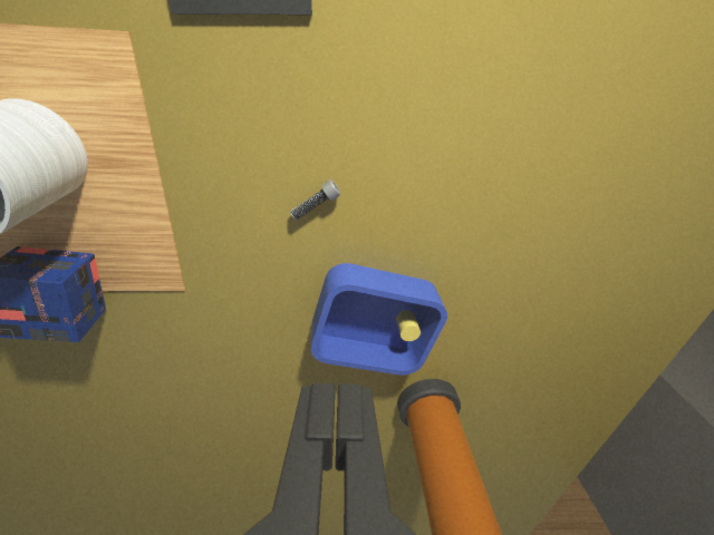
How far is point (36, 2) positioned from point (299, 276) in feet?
1.024

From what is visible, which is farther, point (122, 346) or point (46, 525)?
point (46, 525)

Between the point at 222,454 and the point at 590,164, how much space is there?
0.634 m

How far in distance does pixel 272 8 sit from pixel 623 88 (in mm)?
324

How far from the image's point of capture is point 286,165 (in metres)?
0.362

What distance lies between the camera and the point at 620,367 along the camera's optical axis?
556 mm

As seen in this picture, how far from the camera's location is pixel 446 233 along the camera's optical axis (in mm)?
415

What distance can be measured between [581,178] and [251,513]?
0.746m

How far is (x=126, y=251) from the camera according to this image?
0.391m

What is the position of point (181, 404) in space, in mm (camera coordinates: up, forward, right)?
(-190, 518, -244)

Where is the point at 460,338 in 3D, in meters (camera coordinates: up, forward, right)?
(-0.095, 0.498, 0.138)

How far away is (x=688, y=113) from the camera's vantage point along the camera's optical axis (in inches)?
14.51

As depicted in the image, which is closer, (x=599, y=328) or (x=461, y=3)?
(x=461, y=3)

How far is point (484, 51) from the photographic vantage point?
1.069ft

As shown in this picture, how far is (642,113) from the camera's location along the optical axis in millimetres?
365

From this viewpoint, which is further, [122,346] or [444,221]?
[122,346]

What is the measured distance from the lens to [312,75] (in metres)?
0.324
